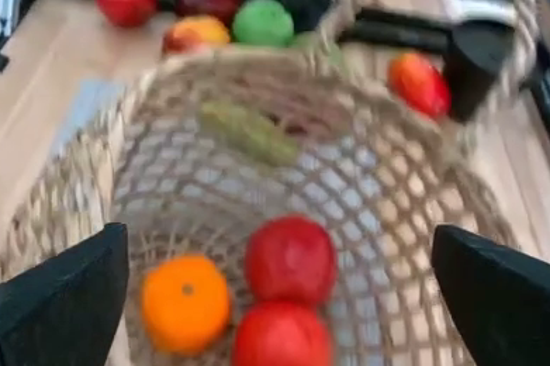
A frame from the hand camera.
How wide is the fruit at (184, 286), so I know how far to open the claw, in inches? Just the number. 2.5
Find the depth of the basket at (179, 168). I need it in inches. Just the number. 16.9
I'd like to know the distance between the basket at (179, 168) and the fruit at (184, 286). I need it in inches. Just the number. 4.9
